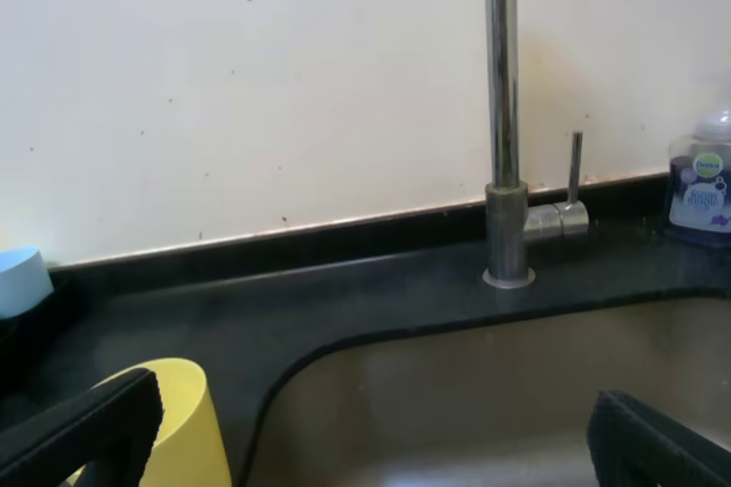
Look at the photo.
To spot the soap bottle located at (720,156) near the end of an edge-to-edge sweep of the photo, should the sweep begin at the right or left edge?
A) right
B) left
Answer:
B)
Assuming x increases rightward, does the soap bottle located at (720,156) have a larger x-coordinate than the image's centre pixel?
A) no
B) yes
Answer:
B)
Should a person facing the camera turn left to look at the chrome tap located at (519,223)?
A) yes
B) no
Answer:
A)
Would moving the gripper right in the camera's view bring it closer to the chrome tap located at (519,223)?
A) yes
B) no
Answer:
A)
